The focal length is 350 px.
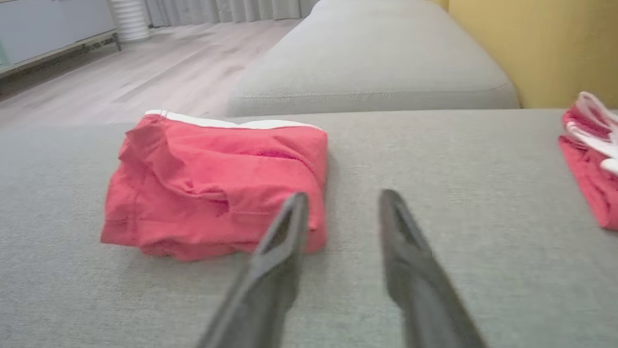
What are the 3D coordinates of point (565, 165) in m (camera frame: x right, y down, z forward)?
(0.221, -0.007, 0.285)

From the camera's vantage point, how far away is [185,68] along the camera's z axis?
7.608 ft

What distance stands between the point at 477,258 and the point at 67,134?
0.505 metres

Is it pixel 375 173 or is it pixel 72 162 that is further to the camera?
pixel 72 162

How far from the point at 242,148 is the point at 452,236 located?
0.161 metres

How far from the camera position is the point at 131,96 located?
190.8 cm

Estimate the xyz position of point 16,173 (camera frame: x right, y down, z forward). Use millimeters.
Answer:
(-306, 0, 391)

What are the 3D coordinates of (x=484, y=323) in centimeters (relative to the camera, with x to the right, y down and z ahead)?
(9.2, 7.9, 17.8)

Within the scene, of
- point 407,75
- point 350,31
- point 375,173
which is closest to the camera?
point 375,173

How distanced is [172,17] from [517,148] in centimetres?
433.7

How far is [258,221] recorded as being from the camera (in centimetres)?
20.7

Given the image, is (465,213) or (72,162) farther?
(72,162)

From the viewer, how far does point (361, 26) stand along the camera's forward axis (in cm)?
94.7

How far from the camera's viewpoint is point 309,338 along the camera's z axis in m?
0.186

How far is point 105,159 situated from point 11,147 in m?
0.180

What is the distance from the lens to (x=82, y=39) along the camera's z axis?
2698 mm

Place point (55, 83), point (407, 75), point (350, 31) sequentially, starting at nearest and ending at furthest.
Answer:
point (407, 75)
point (350, 31)
point (55, 83)

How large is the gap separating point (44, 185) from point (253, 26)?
3.505 m

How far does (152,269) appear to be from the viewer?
0.239m

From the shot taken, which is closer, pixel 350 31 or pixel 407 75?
pixel 407 75

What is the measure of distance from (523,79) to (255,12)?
3.655m

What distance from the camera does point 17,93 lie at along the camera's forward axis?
2259 mm

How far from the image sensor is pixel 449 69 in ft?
2.102
